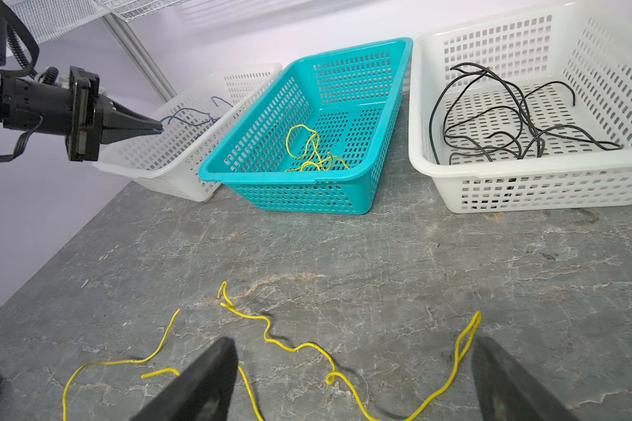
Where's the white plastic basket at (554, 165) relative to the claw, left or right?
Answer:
Should be right.
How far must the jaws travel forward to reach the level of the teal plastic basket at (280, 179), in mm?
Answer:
232 mm from the fingertips.
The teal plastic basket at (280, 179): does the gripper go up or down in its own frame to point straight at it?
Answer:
You'd move down.
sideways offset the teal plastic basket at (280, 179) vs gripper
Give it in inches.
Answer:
Maybe 3.2 in left.
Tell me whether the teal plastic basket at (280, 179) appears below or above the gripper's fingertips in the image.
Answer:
The teal plastic basket at (280, 179) appears above the gripper's fingertips in the image.
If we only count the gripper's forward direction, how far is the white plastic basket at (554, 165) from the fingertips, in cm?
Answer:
Something like 15.0 cm.
